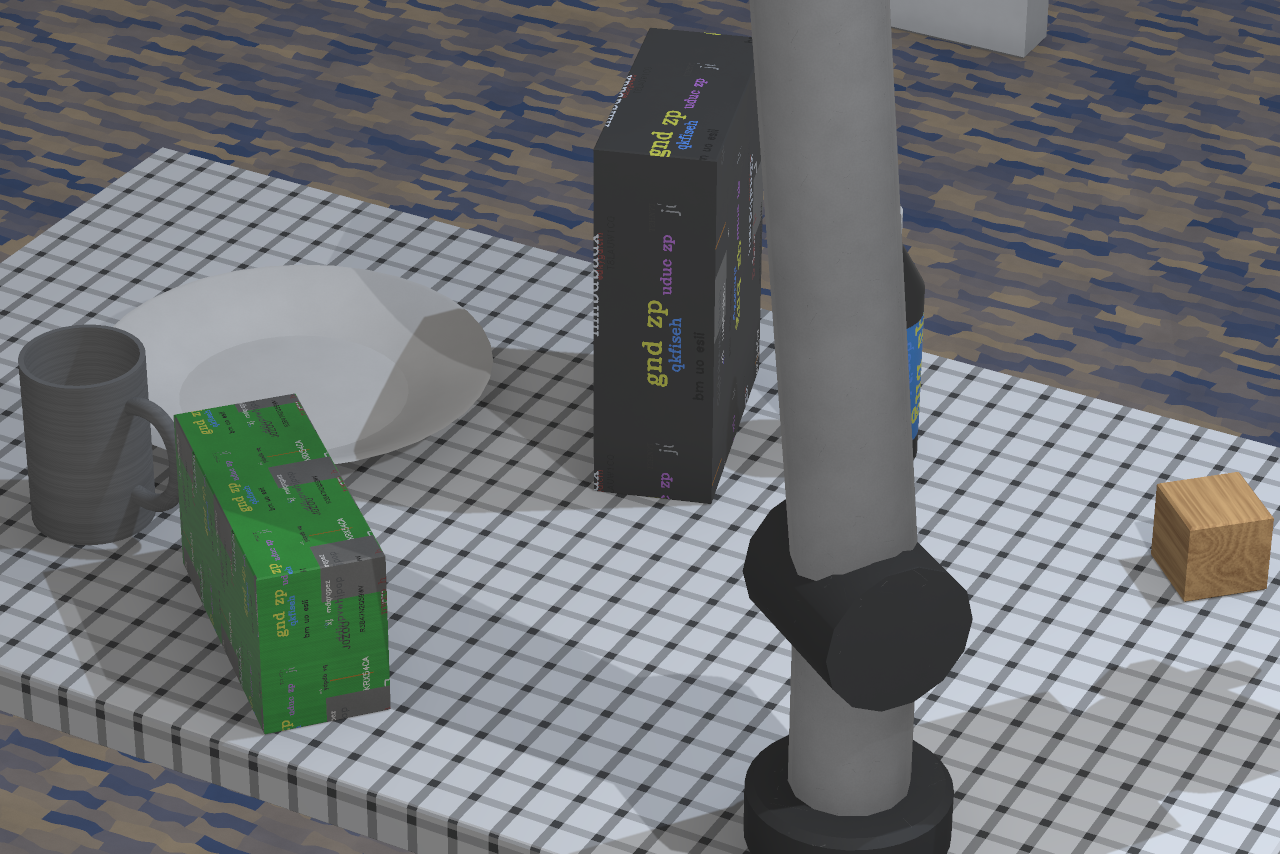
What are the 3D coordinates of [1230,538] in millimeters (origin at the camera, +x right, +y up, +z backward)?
(310, -58, -2107)

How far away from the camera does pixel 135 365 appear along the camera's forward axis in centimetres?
213.3

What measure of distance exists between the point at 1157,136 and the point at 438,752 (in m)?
2.222

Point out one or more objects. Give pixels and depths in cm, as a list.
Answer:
- block [1212,536]: 210.3 cm
- plate [319,348]: 233.6 cm

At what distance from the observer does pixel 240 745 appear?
200.8 centimetres

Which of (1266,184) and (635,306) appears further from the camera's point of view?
(1266,184)

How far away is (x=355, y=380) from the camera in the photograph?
2.305 m

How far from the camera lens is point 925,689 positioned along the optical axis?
1.863m

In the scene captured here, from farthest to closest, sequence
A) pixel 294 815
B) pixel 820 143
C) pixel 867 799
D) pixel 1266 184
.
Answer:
pixel 1266 184 > pixel 294 815 > pixel 867 799 > pixel 820 143

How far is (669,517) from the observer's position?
219.0cm

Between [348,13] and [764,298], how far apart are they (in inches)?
29.66

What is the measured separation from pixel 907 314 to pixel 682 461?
0.146m

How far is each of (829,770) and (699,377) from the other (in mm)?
333

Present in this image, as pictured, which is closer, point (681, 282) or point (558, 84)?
point (681, 282)

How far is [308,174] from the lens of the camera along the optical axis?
4007 mm

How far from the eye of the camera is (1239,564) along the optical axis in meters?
2.117

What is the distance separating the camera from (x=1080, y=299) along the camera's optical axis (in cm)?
379.9

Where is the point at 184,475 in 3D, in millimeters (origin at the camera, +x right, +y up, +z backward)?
(-238, -25, -2100)
